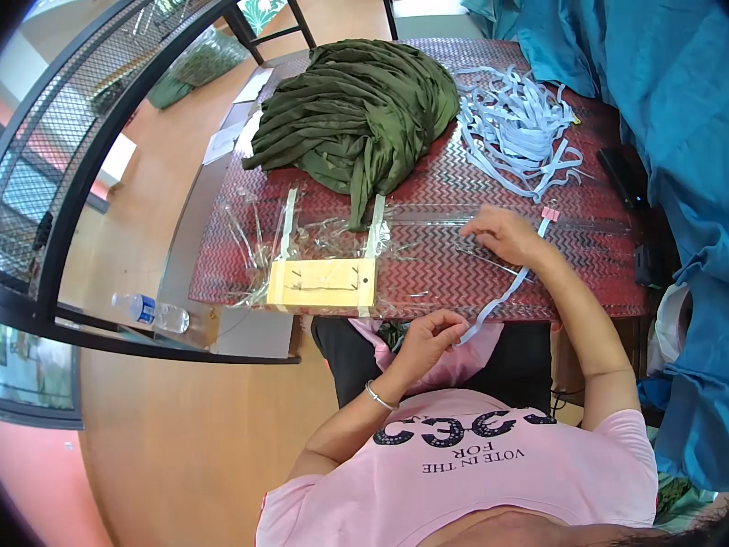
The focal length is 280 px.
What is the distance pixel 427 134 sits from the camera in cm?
47.1

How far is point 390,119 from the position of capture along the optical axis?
430 millimetres

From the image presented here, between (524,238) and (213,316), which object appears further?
(213,316)

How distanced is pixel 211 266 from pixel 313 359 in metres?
0.540

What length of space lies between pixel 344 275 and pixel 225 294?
0.284 meters

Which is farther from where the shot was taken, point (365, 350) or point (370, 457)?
point (365, 350)

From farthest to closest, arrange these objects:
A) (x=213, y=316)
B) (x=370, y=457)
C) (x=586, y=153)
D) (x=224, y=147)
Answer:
(x=224, y=147) → (x=213, y=316) → (x=586, y=153) → (x=370, y=457)

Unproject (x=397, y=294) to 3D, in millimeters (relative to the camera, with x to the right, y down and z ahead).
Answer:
(54, 35, 465)

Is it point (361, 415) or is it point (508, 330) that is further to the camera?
point (508, 330)

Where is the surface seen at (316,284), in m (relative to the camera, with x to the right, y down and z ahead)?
(-0.084, 0.019, 0.482)

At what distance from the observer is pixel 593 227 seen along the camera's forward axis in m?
0.399

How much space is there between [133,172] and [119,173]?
193 mm

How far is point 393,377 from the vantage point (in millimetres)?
370

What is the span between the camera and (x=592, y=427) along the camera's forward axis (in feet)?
0.767

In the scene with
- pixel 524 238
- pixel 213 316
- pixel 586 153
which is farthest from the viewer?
pixel 213 316

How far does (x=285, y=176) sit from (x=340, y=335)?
0.377 meters

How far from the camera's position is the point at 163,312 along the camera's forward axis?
56.4cm

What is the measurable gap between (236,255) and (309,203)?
19.9cm

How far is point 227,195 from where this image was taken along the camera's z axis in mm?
639

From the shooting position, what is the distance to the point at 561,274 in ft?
1.032

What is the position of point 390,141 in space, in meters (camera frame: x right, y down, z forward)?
(0.043, -0.224, 0.438)

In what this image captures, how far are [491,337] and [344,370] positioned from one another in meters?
0.307

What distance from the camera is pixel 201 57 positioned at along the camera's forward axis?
1.683 m
